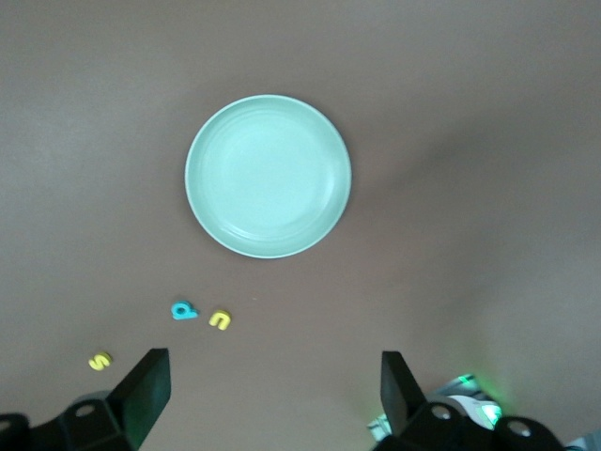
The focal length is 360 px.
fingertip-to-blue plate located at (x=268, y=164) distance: 32 centimetres
